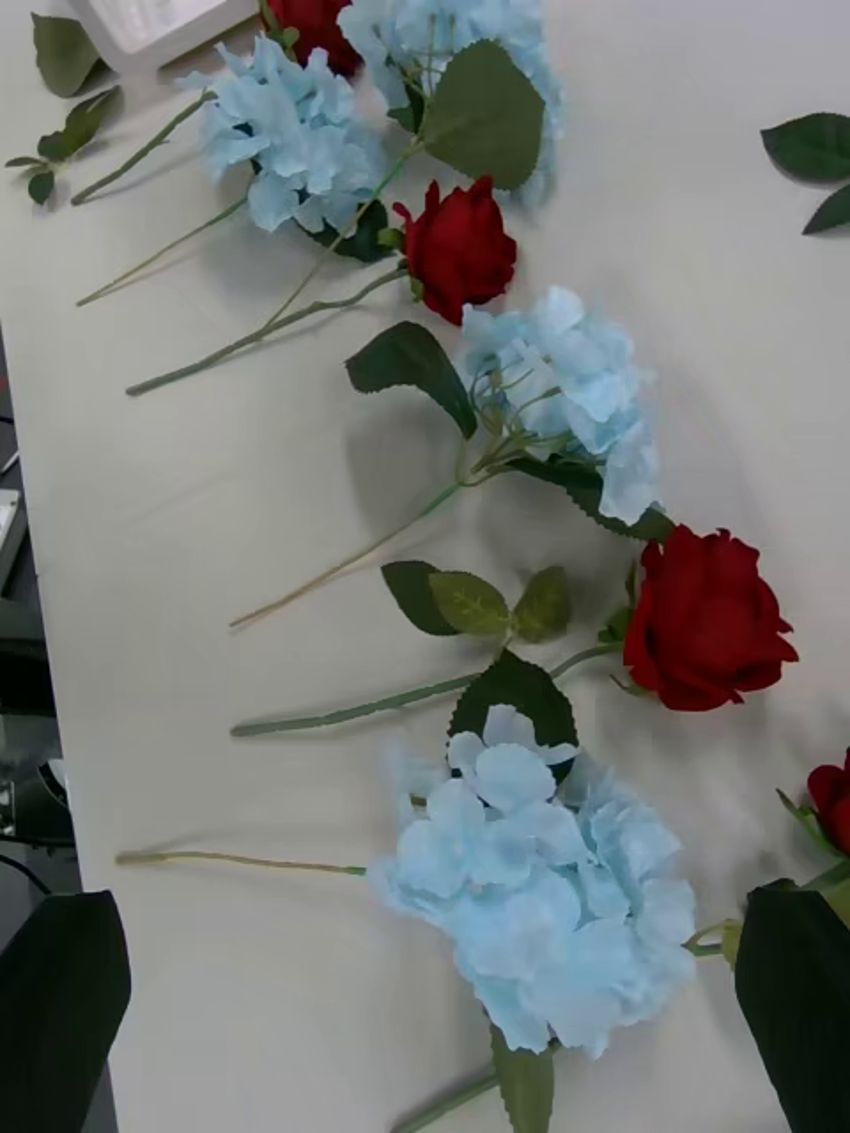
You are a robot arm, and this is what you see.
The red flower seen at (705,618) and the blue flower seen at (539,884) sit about 14.1 cm from each other.
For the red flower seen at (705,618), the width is 7.4 cm.
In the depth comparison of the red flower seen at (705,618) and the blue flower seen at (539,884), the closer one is the blue flower.
